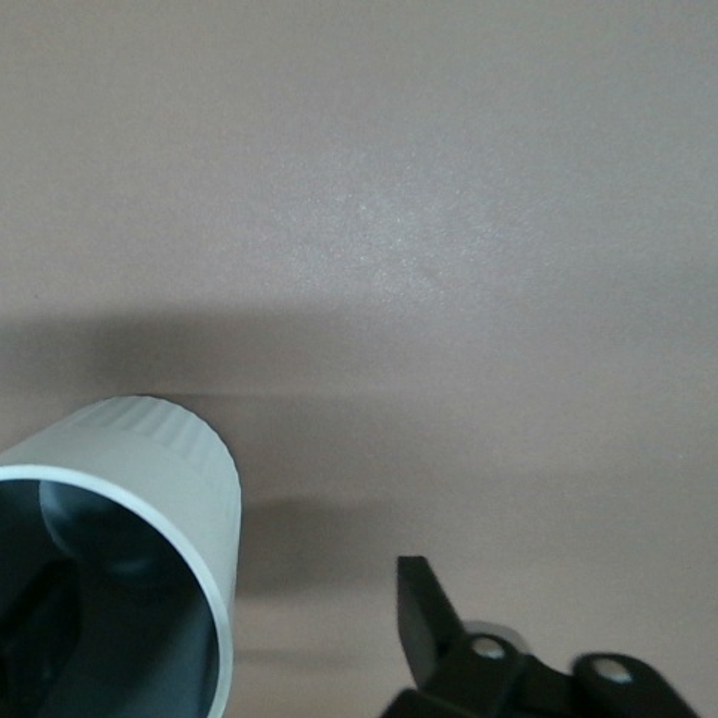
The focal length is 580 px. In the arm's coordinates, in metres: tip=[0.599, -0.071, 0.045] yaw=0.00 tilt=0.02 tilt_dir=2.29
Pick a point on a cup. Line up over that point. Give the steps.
Cup: at (138, 449)
Going straight down, the gripper lands at: (237, 572)
Gap right in the picture ≈ -0.025 m
Gap up in the picture ≈ 0.038 m
Picture right, in the arm's axes = (cos(yaw), sin(yaw)) = (cos(0.00), sin(0.00)) = (1.000, 0.000)
Picture up, in the arm's axes = (-sin(yaw), cos(yaw)) = (0.000, 1.000)
Move = gap right · picture right + gap up · picture up = -0.025 · (1.000, 0.000) + 0.038 · (0.000, 1.000) = (-0.025, 0.038) m
New position = tip + move = (0.599, -0.071) + (-0.025, 0.038) = (0.574, -0.033) m
Distance to move = √((-0.025)² + 0.038²) = 0.045 m
Lined up to begin with (within 0.02 m)? 0.045 ≥ 0.02, so no
